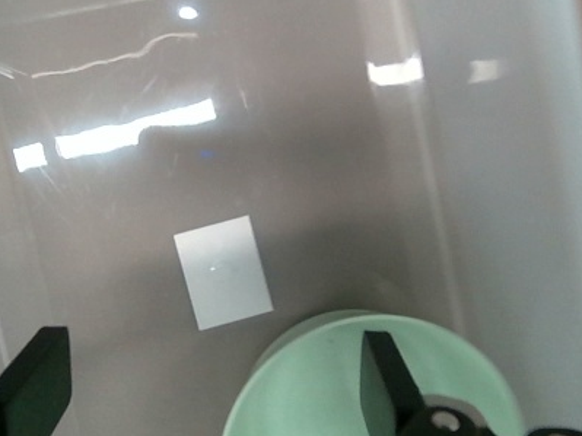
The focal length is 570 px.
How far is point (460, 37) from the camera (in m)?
0.23
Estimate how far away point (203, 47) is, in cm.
25.8
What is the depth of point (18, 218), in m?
0.26
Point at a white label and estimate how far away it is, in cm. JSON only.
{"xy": [226, 269], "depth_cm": 26.1}
